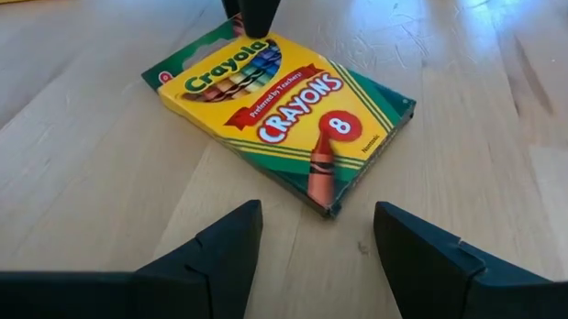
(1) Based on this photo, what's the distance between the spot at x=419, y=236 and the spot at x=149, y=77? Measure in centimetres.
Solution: My estimate is 13.4 centimetres.
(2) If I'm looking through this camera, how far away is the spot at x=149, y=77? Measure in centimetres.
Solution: 14.3 centimetres from the camera.
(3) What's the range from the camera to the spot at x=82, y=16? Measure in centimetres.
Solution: It's 18.4 centimetres away.
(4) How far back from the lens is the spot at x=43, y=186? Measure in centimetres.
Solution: About 11.6 centimetres from the camera.
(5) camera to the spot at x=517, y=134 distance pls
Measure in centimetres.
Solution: Around 13.5 centimetres.
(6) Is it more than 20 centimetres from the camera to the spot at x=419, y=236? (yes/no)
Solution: no
